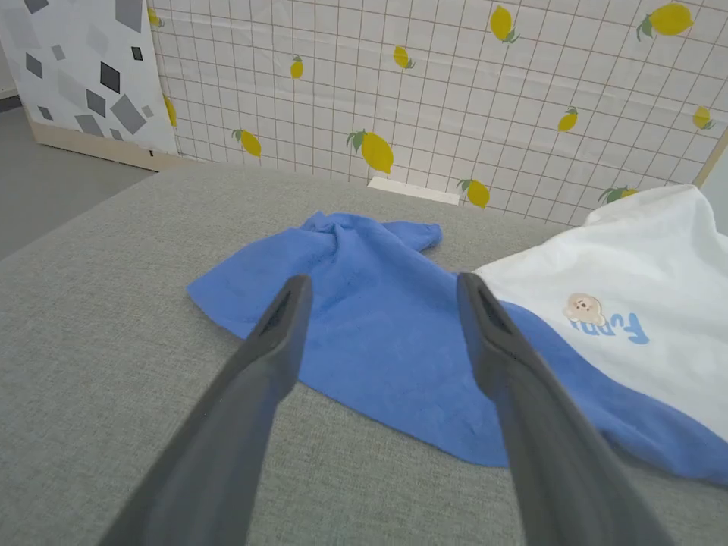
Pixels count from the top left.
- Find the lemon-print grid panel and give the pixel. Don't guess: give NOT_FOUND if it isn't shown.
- (493, 99)
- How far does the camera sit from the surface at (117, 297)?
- The surface at (117, 297) lies at roughly 9.6 in from the camera.
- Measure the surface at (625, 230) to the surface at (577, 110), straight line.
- The surface at (625, 230) and the surface at (577, 110) are 22.5 in apart.
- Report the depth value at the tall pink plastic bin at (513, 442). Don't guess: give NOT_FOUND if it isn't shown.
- NOT_FOUND
